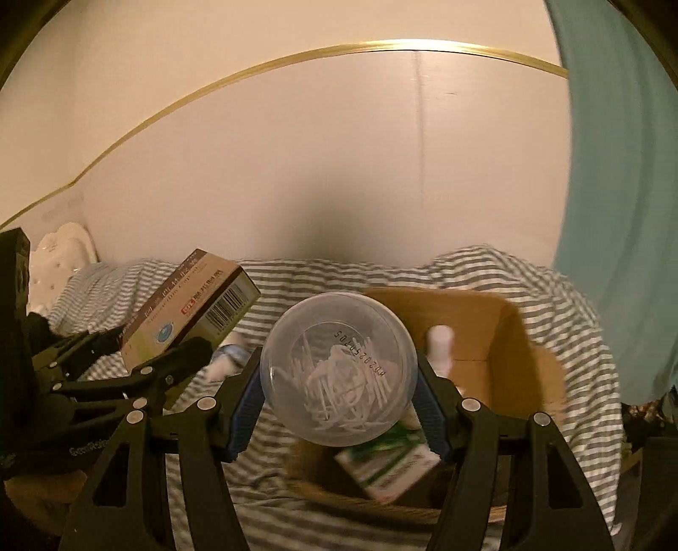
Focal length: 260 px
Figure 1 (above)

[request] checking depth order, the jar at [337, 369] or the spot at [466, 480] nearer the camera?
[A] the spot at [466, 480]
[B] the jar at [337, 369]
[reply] [A]
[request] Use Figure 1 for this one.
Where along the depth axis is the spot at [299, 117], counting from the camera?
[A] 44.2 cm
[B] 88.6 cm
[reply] [A]
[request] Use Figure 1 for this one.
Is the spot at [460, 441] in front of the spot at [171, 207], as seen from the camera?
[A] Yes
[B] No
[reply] [A]
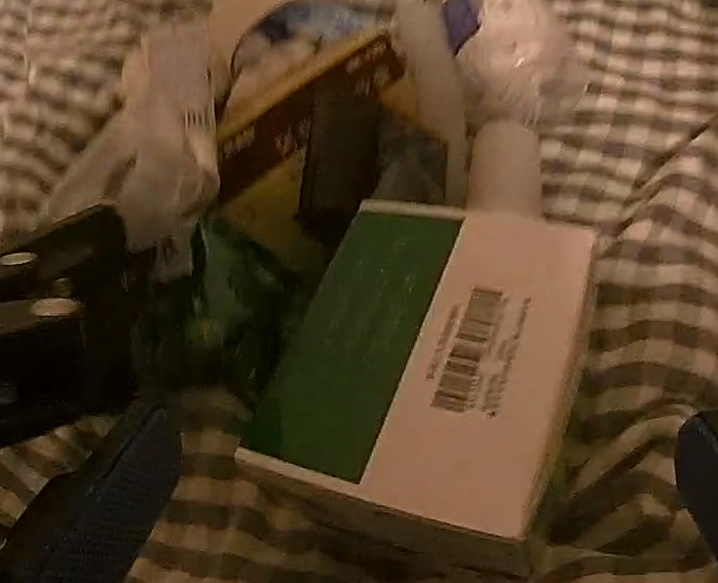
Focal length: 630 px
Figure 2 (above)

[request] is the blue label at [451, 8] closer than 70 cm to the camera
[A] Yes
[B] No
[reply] [A]
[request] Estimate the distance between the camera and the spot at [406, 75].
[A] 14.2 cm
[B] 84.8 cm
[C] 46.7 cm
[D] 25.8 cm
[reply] [D]
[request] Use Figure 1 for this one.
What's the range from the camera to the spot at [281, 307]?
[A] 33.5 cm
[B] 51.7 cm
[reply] [B]
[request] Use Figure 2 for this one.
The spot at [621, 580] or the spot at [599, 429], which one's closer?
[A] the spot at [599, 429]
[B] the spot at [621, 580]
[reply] [B]
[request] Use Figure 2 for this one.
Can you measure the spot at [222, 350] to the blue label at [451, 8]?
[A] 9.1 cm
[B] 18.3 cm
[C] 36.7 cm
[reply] [B]
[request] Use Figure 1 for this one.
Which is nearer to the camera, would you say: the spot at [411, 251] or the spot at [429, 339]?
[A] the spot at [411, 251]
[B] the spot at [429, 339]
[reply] [B]
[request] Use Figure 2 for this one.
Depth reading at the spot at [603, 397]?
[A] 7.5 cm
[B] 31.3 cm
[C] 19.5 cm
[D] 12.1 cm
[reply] [C]
